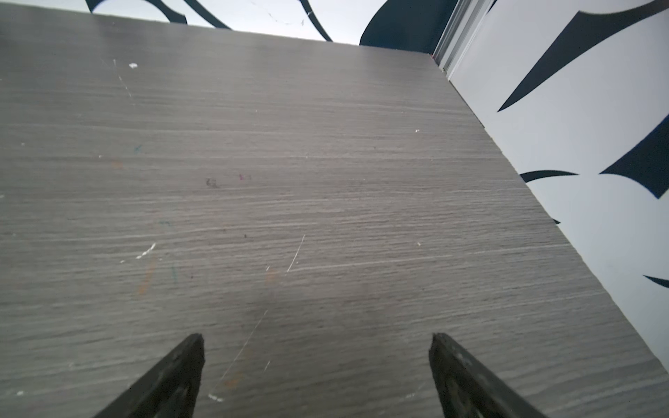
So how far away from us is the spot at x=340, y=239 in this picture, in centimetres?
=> Depth: 17.2 centimetres.
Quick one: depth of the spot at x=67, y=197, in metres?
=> Estimated at 0.157 metres.
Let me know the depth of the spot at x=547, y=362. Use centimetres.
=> Around 14.6 centimetres.
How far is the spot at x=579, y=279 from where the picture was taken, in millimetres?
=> Around 186 millimetres.
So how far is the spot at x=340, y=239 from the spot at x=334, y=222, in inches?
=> It comes to 0.6 inches.
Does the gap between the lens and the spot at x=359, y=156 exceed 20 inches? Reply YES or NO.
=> NO.
